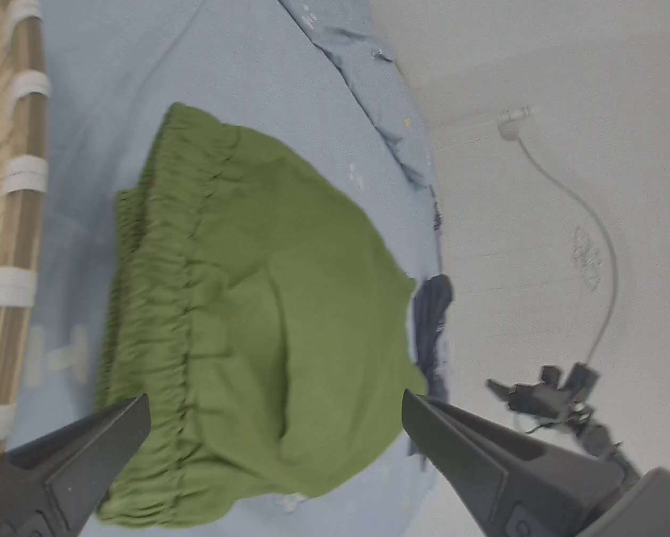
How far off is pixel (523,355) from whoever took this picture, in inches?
32.8 inches
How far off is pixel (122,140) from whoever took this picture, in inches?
4.5 inches
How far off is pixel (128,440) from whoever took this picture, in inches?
2.4 inches
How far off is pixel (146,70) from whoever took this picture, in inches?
5.0 inches
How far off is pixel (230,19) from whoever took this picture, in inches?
8.1 inches
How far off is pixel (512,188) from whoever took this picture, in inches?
39.8 inches
